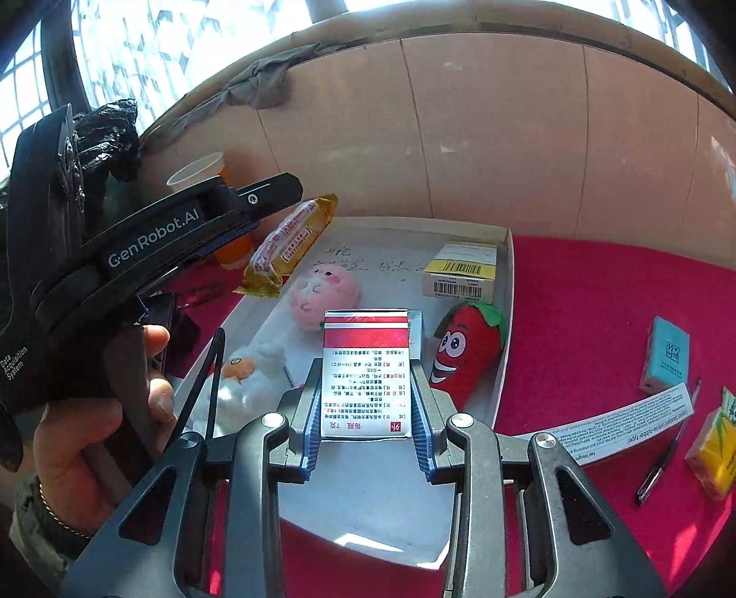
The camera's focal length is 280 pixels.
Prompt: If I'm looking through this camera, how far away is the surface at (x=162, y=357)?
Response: About 25.2 centimeters

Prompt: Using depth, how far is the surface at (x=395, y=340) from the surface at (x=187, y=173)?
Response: About 39.7 centimeters

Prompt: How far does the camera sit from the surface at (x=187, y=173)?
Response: About 32.1 centimeters

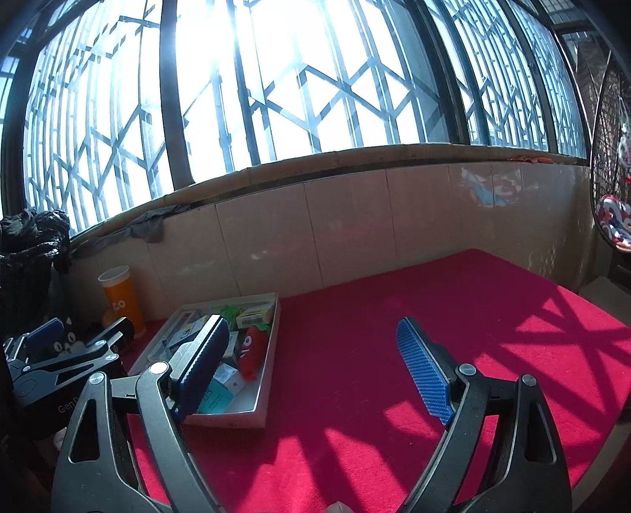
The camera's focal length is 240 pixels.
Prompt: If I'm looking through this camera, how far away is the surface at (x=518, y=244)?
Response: About 66.7 centimeters

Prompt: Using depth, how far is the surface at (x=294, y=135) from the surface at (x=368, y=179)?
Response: About 30.6 centimeters

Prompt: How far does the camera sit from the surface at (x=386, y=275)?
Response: About 56.7 centimeters

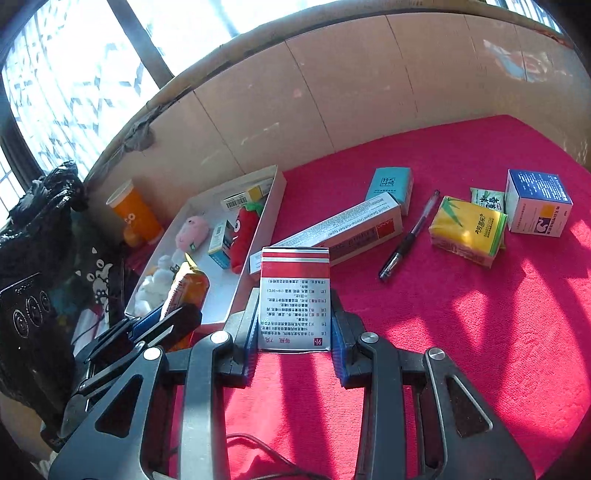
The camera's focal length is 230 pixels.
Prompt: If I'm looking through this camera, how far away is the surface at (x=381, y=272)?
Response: About 21.1 centimeters

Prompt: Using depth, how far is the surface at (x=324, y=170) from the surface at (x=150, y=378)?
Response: About 40.5 centimeters

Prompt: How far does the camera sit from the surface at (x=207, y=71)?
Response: About 34.4 centimeters

